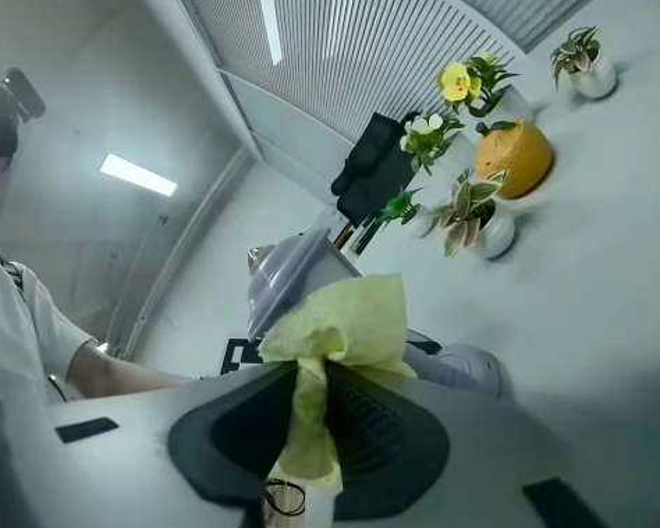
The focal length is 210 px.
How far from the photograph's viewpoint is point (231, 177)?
3487mm

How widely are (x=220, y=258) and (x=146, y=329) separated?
243.9 cm

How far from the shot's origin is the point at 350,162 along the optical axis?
112.6 centimetres

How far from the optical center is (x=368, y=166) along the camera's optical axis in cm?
106.5

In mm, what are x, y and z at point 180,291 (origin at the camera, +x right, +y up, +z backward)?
(-2922, -571, -3522)

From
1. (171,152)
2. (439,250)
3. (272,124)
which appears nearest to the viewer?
(439,250)

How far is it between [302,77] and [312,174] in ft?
5.332

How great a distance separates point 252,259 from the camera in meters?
0.115

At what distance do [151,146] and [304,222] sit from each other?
263.1cm

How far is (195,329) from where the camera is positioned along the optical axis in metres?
3.606

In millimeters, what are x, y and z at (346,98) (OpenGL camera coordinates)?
(106, 916, -982)

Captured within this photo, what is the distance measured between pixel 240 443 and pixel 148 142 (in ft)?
10.334

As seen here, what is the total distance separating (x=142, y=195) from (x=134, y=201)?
14.2 centimetres

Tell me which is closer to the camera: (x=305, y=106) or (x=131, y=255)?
(x=305, y=106)

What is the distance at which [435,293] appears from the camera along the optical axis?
0.260 meters

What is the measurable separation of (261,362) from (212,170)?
390.5cm

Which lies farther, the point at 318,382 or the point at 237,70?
the point at 237,70

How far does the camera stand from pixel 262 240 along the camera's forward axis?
367.9cm

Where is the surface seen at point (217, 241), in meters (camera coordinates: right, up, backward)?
(-2.085, 0.411, -3.574)

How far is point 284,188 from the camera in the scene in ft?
11.854

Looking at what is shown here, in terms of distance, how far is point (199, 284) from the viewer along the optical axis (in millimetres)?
3573

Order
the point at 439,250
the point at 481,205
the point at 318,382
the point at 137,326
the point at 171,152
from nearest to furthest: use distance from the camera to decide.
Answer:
the point at 318,382
the point at 481,205
the point at 439,250
the point at 171,152
the point at 137,326
